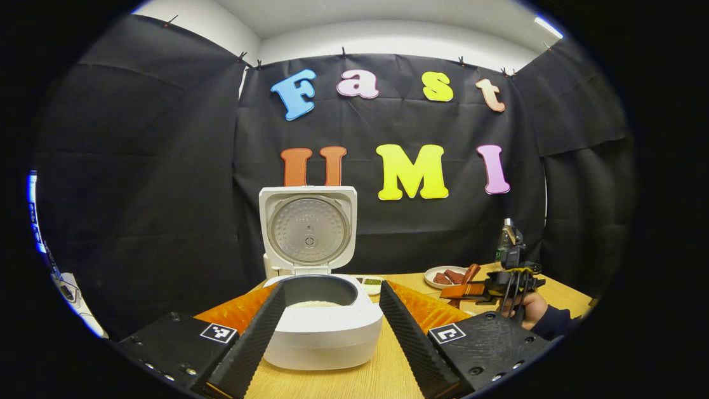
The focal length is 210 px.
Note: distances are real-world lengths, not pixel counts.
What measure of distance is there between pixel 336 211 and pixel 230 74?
1.01m

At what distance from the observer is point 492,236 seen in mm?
820

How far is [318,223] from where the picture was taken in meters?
0.45

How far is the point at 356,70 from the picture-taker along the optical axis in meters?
0.87

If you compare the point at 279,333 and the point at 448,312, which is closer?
the point at 448,312

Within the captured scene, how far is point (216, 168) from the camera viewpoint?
0.71m

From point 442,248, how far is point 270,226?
746mm

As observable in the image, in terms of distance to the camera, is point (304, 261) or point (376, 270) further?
point (376, 270)

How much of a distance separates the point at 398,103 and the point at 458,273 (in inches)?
34.71

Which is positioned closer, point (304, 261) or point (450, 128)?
point (304, 261)

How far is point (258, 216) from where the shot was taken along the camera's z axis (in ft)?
2.76

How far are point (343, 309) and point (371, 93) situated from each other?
993mm

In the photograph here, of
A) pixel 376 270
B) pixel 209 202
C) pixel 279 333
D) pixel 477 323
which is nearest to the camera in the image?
pixel 477 323

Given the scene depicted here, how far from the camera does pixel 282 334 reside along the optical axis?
0.20 m

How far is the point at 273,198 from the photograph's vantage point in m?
0.41

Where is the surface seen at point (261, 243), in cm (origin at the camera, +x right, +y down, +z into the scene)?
(-42.5, 23.0, 84.1)

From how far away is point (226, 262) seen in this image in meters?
0.72

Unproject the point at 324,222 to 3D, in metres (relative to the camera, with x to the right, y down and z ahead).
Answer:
(-0.069, 0.058, 0.453)

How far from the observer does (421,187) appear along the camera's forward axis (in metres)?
0.86

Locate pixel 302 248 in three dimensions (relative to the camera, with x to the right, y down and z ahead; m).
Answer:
(-0.121, 0.133, 0.454)

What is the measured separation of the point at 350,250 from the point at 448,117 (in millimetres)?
857

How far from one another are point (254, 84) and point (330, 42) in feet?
1.86

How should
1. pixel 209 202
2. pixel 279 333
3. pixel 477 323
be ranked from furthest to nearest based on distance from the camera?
1. pixel 209 202
2. pixel 279 333
3. pixel 477 323
